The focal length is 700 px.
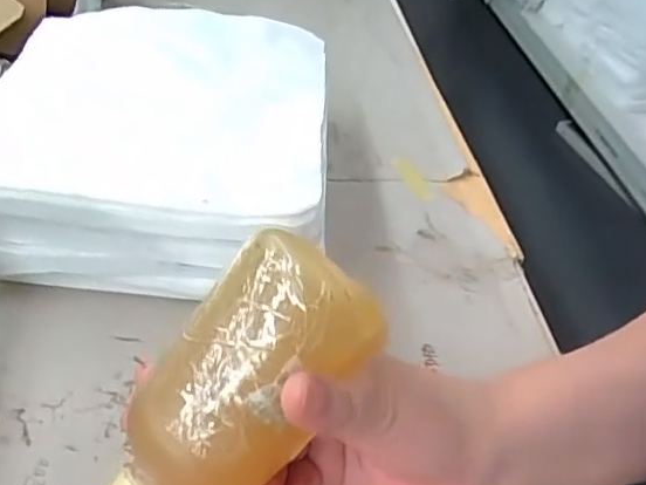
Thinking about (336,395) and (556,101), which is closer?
(336,395)

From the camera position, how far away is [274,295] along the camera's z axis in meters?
0.240

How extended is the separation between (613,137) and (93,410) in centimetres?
181.2

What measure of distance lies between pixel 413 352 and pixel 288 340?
0.187 m

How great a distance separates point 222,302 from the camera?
249 millimetres

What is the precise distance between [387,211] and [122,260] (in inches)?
7.60

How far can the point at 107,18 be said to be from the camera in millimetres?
517

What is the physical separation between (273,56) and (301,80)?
0.120 ft

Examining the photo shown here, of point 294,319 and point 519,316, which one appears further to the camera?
point 519,316

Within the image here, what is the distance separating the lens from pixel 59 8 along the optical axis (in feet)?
1.933

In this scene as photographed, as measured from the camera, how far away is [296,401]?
0.749 ft

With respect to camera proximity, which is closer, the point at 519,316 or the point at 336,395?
the point at 336,395

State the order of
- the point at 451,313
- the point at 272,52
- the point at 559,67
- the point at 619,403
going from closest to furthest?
the point at 619,403 → the point at 451,313 → the point at 272,52 → the point at 559,67

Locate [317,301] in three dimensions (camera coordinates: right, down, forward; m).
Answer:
(-0.002, 0.020, 0.239)

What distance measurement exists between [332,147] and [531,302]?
202 mm

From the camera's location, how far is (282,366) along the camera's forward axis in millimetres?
237

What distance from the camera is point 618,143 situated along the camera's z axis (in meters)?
1.891

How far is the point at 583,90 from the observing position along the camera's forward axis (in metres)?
1.931

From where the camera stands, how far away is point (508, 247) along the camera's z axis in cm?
47.5

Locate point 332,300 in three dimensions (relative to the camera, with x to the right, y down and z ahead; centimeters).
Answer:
(0.3, 2.0, 24.0)

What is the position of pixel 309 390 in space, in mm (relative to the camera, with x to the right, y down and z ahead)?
(-5, 49, 231)

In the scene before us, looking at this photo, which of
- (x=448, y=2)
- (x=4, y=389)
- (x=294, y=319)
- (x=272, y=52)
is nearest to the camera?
(x=294, y=319)

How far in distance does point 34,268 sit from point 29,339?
40 millimetres
